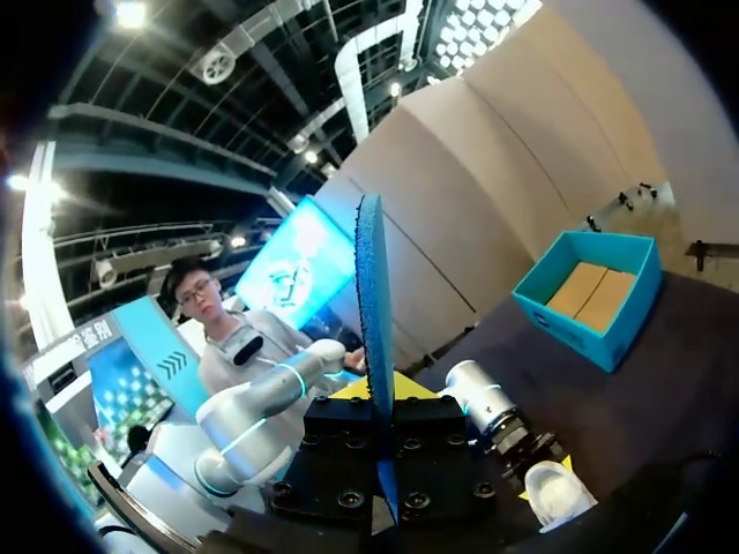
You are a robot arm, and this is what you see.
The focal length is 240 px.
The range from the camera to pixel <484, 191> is 148 cm.
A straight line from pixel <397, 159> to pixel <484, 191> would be 64 cm long.
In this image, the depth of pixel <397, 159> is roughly 157 cm.
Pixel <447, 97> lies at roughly 139 cm from the camera.
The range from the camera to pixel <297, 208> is 155 cm.
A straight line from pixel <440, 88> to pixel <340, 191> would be 117 cm long.
